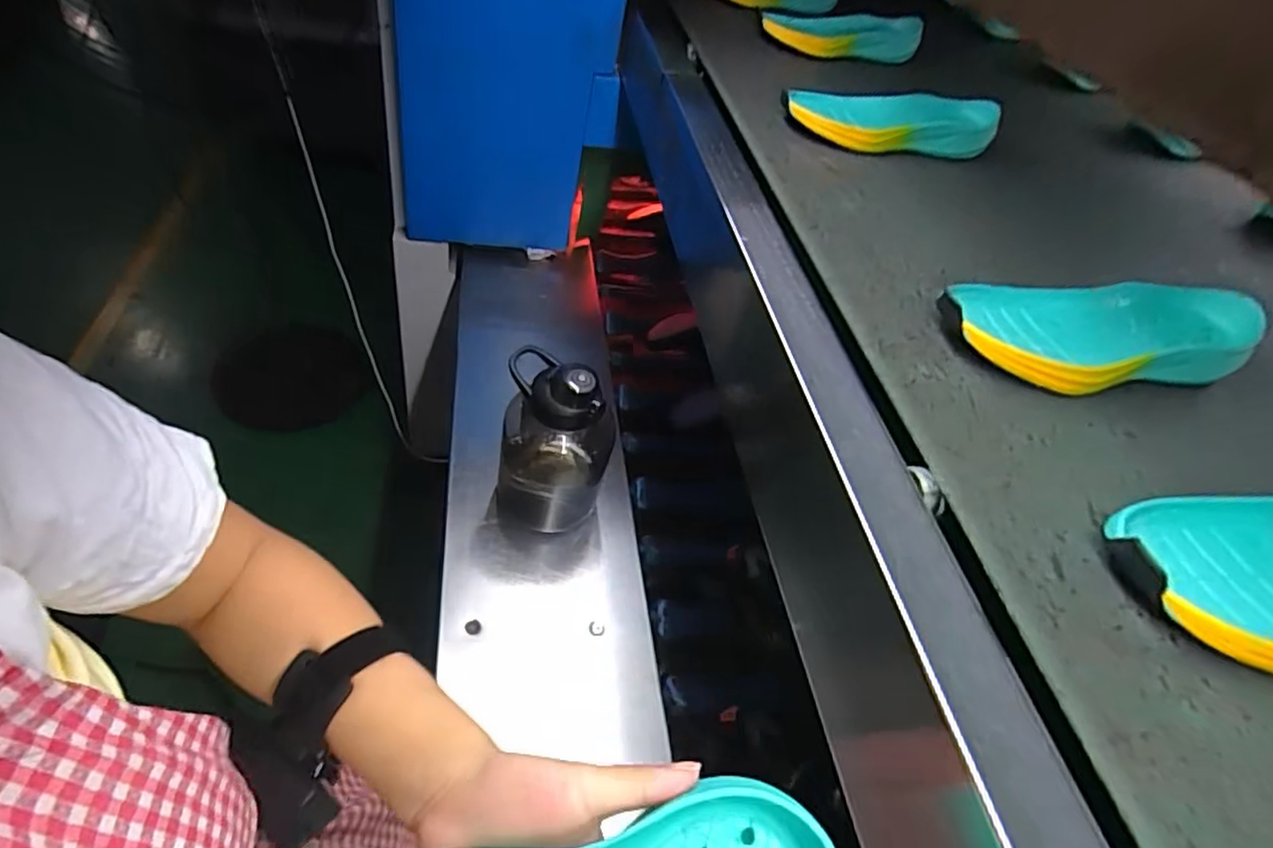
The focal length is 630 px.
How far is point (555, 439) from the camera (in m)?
0.678
